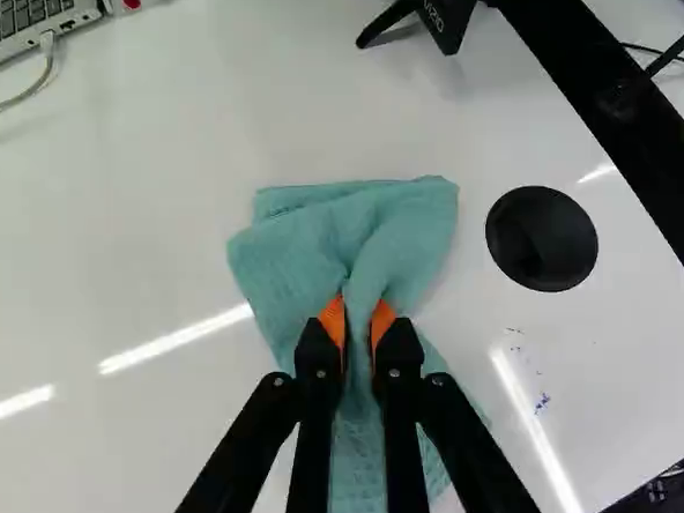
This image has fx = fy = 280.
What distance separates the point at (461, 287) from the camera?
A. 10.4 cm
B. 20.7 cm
B.
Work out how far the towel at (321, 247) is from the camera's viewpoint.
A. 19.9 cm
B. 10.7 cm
A.
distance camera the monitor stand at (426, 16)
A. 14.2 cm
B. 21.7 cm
B.
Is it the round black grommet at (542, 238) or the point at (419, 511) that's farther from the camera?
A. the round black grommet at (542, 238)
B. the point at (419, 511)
A.
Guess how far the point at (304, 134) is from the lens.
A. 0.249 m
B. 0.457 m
A.
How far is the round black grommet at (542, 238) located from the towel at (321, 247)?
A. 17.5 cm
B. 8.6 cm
A.
